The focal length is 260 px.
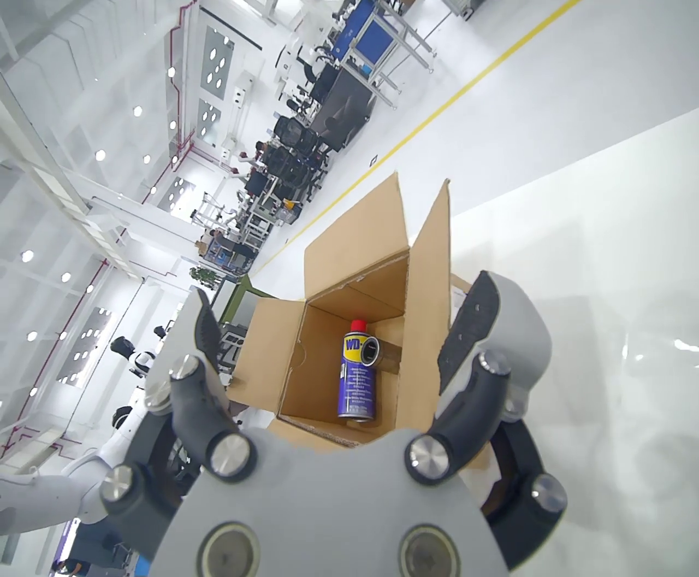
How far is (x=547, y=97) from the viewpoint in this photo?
1.17m

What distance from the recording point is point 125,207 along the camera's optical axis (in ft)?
17.82

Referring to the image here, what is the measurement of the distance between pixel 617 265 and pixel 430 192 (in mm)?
1540

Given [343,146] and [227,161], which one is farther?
[227,161]

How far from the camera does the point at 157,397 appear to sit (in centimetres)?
7.3

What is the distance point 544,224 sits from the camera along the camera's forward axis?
0.35 metres

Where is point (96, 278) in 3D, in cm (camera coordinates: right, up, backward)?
(-572.0, -13.6, -580.1)

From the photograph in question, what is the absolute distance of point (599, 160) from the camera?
1.013ft

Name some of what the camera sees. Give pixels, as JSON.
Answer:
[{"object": "dark roll", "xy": [371, 349]}, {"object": "can", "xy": [356, 376]}]

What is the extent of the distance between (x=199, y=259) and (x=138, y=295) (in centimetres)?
175.4

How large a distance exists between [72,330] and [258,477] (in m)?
7.97

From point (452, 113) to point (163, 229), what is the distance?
6099mm

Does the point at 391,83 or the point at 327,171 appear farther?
the point at 327,171

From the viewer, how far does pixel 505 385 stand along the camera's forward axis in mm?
68

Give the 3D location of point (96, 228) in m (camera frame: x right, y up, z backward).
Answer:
(-5.097, 0.929, -5.177)

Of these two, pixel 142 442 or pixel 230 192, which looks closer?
pixel 142 442

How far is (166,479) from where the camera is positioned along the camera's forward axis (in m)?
0.06

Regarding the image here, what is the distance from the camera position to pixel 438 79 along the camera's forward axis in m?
2.30
